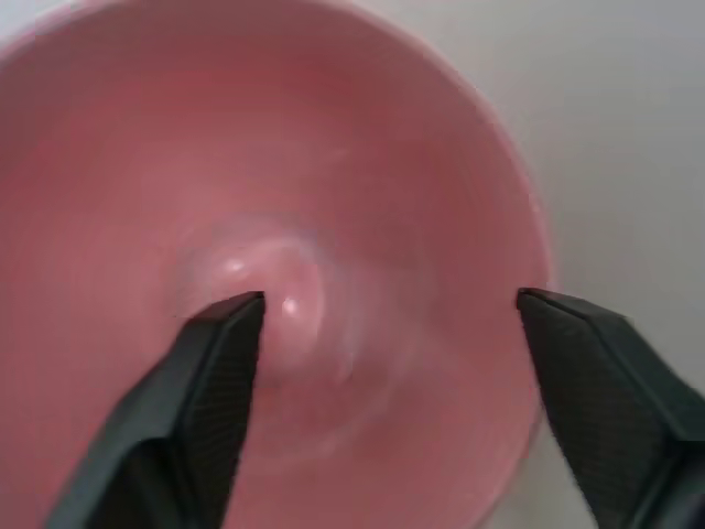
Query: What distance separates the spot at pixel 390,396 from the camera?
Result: about 12.3 cm
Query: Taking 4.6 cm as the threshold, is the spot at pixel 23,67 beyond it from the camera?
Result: yes
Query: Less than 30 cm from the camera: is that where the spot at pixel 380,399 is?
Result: yes
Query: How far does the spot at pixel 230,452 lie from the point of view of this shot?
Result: about 7.2 cm
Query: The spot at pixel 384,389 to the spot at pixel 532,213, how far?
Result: about 6.3 cm
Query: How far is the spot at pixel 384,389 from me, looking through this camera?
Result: about 12.5 cm
